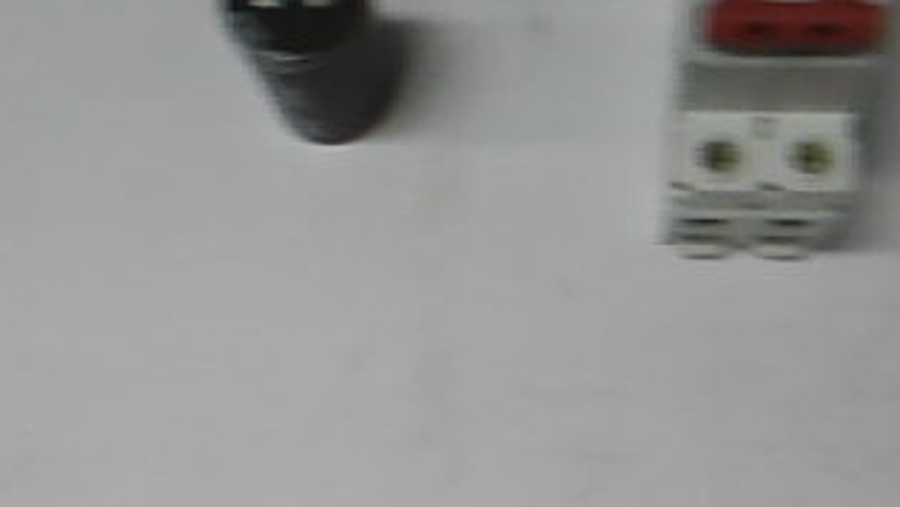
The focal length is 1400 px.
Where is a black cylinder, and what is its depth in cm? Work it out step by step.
Location: (303, 27)
Edge pixels: (255, 63), (372, 4)
Size in pixels = sqrt((372 - 255)**2 + (63 - 4)**2) = 131 px
Physical size ~ 2.6 cm
Distance from the camera = focal length * physical size / size in pixels = 1400 * 2.6 / 131 = 27.8 cm
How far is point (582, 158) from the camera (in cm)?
32.0
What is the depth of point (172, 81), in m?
0.33
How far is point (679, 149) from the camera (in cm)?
27.6
